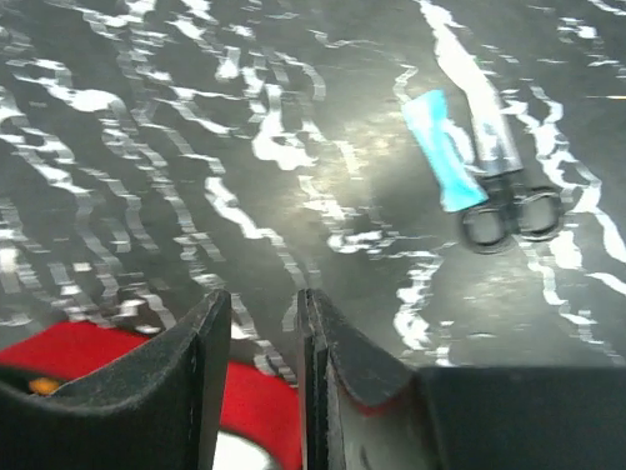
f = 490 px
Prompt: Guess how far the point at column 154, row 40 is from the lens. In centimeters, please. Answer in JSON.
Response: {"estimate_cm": 33.2}

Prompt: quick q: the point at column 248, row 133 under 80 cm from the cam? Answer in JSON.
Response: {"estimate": true}

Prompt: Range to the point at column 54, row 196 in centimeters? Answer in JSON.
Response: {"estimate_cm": 35.5}

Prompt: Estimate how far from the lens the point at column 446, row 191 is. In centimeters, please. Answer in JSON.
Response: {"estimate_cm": 31.5}

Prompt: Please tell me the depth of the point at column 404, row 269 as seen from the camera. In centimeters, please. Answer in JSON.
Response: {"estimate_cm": 32.7}

